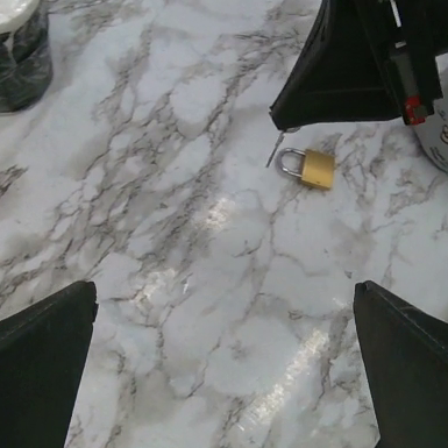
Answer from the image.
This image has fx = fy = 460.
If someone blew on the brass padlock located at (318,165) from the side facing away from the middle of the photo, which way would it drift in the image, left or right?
Left.
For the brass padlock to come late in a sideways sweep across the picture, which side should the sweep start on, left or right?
Left.
